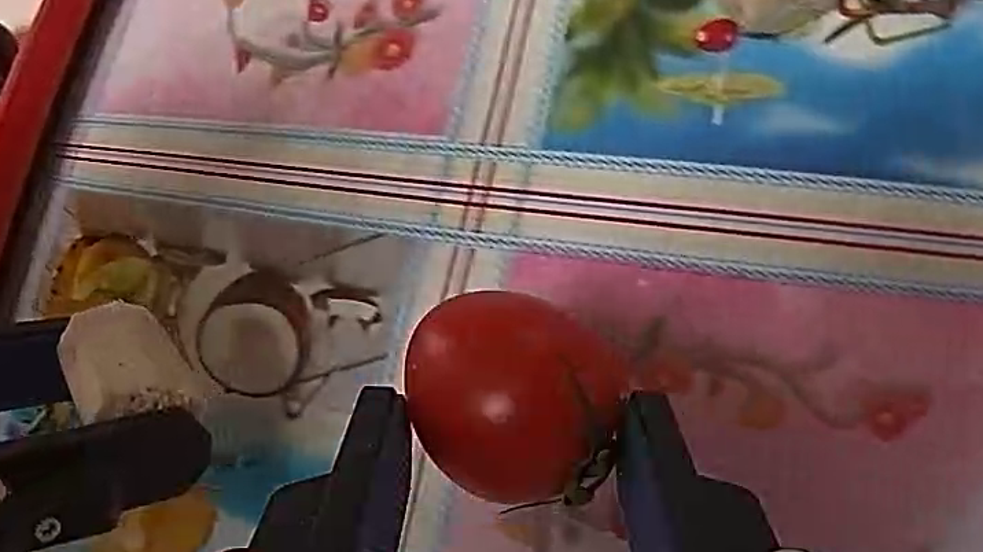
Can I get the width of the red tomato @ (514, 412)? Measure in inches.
1.2 inches.
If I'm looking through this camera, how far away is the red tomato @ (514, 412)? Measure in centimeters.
11.0 centimeters.
